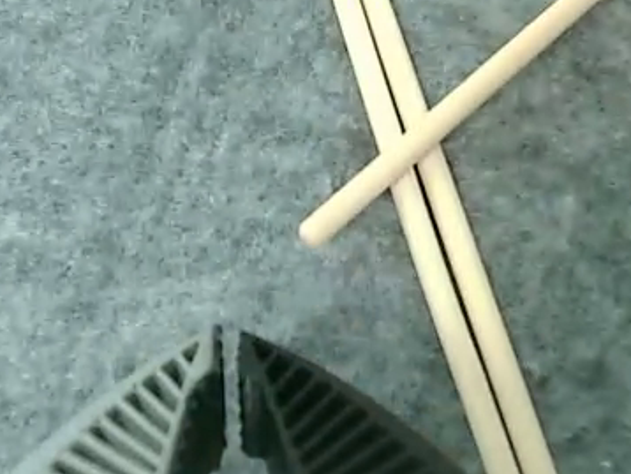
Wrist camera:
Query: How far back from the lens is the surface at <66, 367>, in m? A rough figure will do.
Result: roughly 0.15 m
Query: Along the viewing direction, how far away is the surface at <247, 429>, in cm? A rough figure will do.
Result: roughly 12 cm
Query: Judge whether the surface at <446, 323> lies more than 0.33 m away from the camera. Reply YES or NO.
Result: NO
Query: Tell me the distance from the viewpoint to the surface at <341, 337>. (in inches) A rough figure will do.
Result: roughly 6 in
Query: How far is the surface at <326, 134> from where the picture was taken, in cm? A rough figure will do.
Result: roughly 16 cm
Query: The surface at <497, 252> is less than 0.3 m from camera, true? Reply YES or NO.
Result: YES
